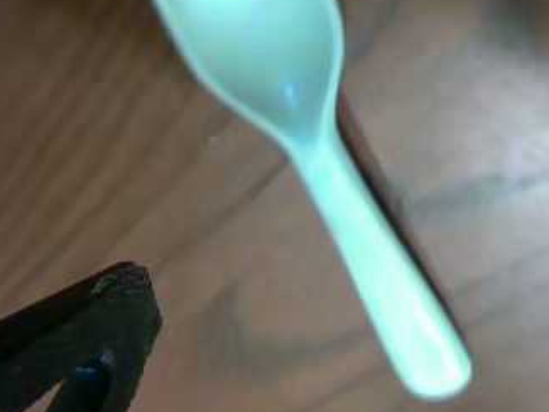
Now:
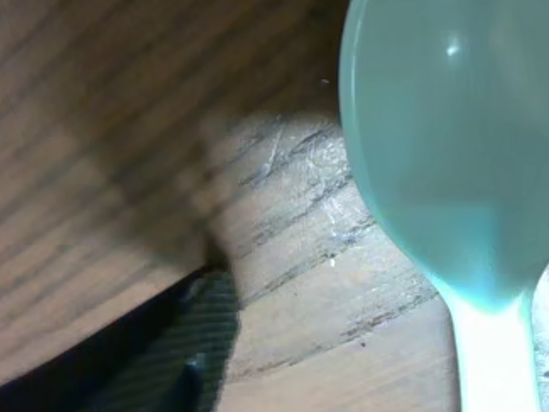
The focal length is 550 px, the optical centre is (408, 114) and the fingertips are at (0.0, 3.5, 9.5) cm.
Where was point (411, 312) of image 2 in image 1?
[283, 171]
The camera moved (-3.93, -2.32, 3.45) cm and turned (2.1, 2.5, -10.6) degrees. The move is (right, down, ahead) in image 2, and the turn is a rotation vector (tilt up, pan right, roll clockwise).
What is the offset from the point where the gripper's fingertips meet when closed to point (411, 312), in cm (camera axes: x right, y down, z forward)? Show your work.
In image 1: (283, 171)
Lens distortion: small
Without the rotation = (283, 171) rotated by (-2.1, -2.5, 10.6) degrees = (247, 165)
Disparity in x = 247 - 411 = -164 px
Pixels from centre = 247 - 408 = -161 px
Depth = (focal length * move right - pixels from centre * move ahead) / disparity = (550 * (-3.93) - (-161) * 3.45) / (-164) = (-2161.5 - (-555.45)) / (-164) = -1606.05 / (-164) = 9.8 cm
Right of the camera = (x - centre x) * depth / focal length = (411 - 408) * 9.8 / 550 = 0.1 cm
Down from the camera = (y - centre y) * depth / focal length = (312 - 114) * 9.8 / 550 = 3.5 cm
Offset = (right, down, depth) - fingertips = (0.1, 3.5, 9.8) - (0.0, 3.5, 9.5) = (0.1, 0.0, 0.3) cm
Would the fingertips close on that exact spot? yes
